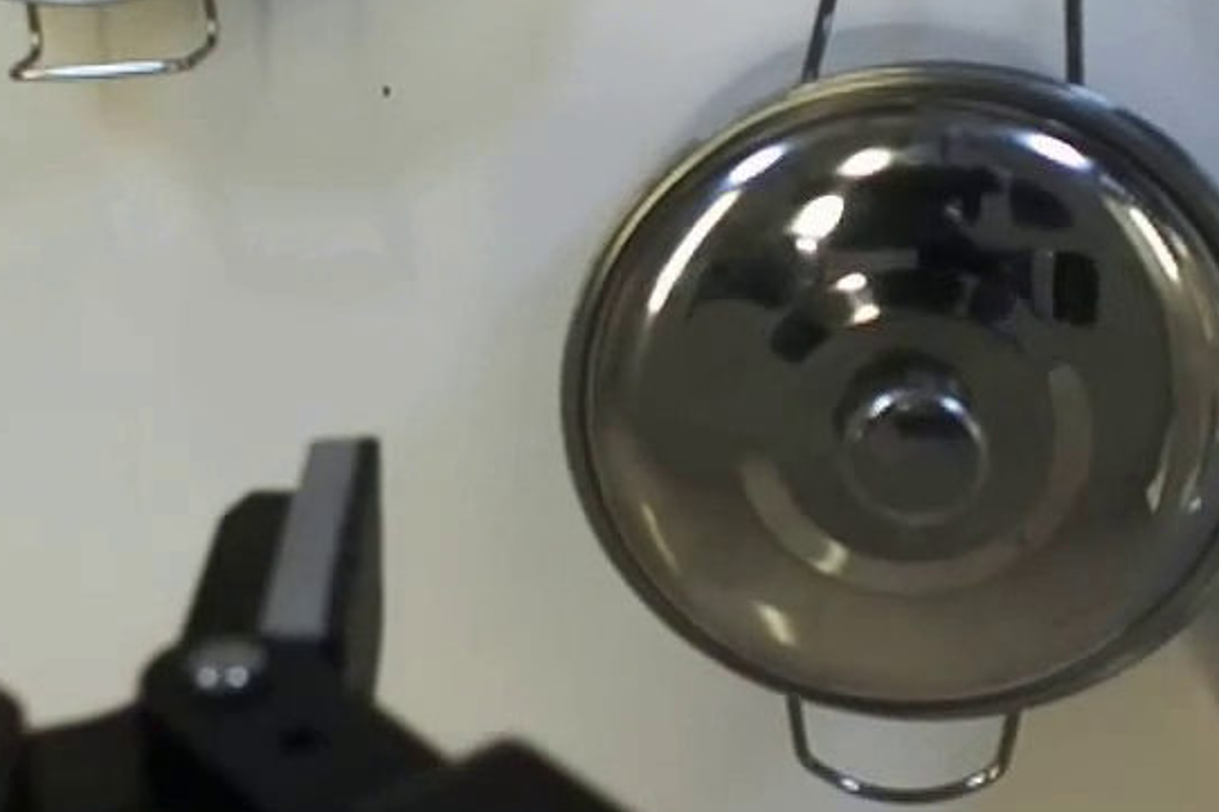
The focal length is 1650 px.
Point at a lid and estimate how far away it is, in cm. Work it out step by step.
Location: (918, 403)
Edges: (625, 223), (1216, 544)
Apparent span = √((1216 - 625)² + (544 - 223)²) = 673 px
Real span ≈ 9.7 cm
Depth = focal length × real span / apparent span = 1650 × 9.7 / 673 = 23.8 cm
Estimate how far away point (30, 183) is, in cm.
31.9
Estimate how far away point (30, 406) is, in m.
0.33
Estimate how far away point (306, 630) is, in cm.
12.2
